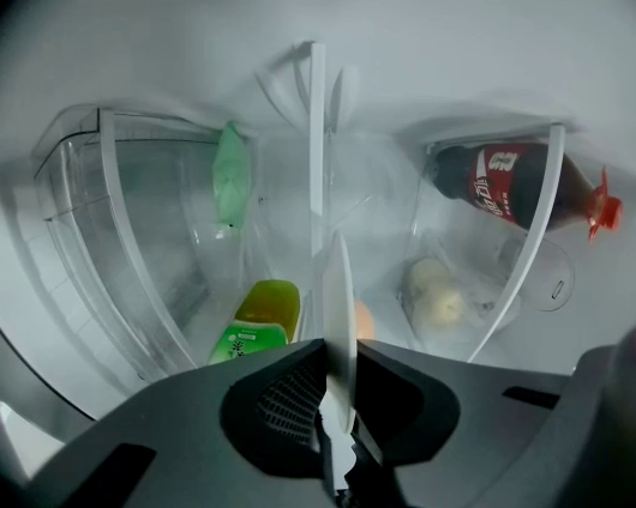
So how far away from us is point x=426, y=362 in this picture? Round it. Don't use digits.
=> Six centimetres.
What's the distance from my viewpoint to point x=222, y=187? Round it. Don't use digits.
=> Twenty-five centimetres.
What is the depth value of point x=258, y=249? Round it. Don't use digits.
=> Forty-three centimetres.
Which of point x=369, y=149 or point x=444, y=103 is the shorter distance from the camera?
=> Point x=444, y=103.
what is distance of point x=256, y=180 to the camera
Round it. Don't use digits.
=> Thirty-seven centimetres.
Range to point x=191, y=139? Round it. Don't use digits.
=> Twenty-one centimetres.
